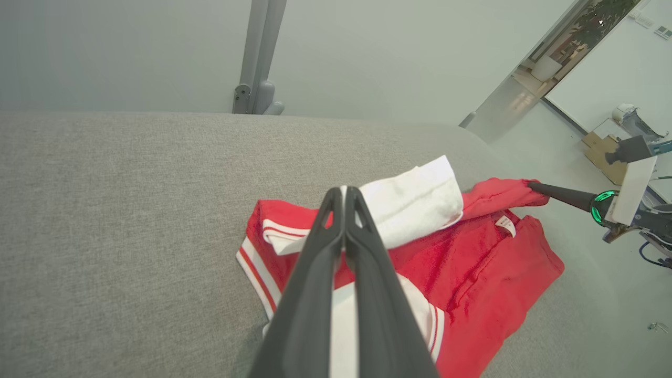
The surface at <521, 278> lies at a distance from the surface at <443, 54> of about 732 millimeters.
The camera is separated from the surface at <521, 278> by 310 millimeters.
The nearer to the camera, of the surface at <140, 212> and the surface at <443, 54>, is the surface at <140, 212>.
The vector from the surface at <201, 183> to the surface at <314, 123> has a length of 209 millimeters.
